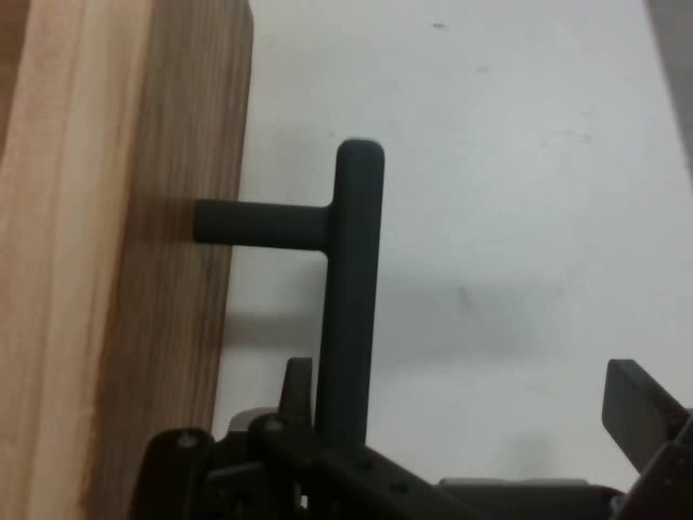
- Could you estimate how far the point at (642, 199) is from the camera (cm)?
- It's roughly 25.7 centimeters from the lens.
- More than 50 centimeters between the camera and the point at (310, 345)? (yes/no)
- No.
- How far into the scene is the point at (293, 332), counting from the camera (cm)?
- Depth: 25.0 centimeters.
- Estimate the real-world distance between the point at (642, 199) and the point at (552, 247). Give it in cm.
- Best guess: 3.9 centimeters.
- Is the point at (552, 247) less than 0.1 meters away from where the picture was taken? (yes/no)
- No.
